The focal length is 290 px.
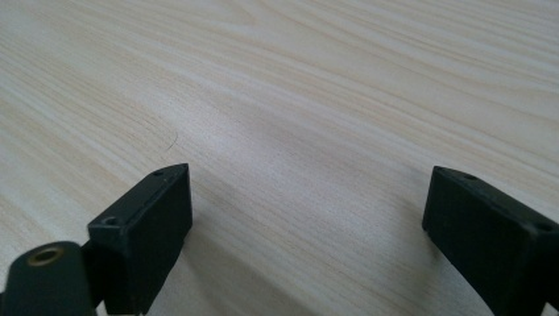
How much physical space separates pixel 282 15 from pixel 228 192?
10.7 cm

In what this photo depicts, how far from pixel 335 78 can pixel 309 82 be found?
1.3 cm

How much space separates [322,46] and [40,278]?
13.9 cm

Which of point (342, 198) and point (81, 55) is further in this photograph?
point (81, 55)

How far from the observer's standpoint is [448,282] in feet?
0.303

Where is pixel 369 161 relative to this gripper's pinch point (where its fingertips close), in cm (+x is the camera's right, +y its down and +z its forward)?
(2.7, -0.5, 0.1)

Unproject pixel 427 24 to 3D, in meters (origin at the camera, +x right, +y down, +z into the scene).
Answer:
(0.080, -0.072, 0.154)

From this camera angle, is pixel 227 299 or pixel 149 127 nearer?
pixel 227 299

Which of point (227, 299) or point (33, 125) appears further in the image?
point (33, 125)

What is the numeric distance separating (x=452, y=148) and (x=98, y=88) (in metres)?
0.158

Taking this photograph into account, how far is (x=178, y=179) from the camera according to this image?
0.073 metres

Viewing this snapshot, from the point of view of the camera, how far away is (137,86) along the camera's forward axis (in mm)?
133

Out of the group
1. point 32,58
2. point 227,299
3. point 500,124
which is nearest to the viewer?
point 227,299

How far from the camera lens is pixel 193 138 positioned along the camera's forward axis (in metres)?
0.119

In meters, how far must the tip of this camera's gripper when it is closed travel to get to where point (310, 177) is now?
0.004

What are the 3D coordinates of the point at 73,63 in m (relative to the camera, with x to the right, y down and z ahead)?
(-0.101, -0.046, 0.140)

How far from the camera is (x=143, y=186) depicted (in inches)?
2.63

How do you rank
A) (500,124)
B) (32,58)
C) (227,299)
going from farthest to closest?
1. (32,58)
2. (500,124)
3. (227,299)

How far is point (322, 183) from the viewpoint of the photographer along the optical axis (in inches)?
4.30

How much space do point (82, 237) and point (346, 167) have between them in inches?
3.88

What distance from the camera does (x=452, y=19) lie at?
156mm

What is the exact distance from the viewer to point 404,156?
0.115 m

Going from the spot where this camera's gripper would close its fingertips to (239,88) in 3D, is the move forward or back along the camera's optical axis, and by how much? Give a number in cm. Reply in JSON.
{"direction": "forward", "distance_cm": 1.9}

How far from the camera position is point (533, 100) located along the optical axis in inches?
5.01

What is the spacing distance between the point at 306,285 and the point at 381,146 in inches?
2.42

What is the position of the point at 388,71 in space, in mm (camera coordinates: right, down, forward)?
(52, -41, 137)

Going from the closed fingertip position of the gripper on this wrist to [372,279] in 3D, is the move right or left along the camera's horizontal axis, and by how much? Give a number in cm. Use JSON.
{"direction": "right", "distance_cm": 2.1}
